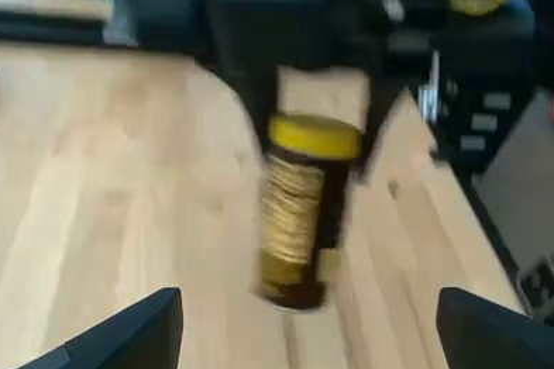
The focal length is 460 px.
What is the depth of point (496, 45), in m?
0.187
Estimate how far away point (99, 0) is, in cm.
73.1
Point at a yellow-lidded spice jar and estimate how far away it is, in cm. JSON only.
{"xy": [313, 152], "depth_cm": 24.4}
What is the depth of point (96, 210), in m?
0.439
